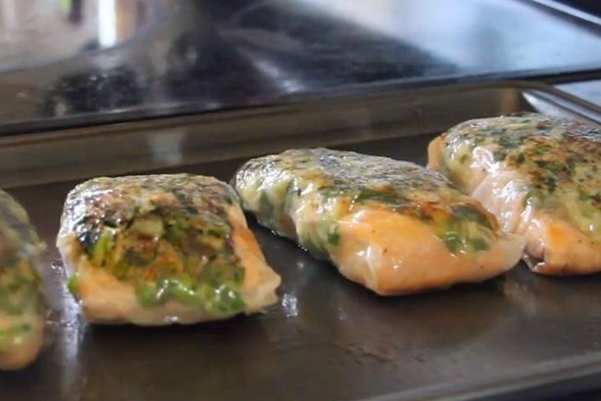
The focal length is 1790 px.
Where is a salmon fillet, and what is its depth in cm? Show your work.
Pixel: (378, 219)
Endpoints: (234, 176), (516, 261)
Apparent size = sqrt((516 - 234)**2 + (261 - 176)**2) = 295 px
Real size ~ 11.0 cm
Depth = focal length * real size / apparent size = 1790 * 11.0 / 295 = 66.7 cm
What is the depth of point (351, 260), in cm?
66.0
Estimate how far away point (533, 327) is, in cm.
64.2
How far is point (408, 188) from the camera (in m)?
0.683
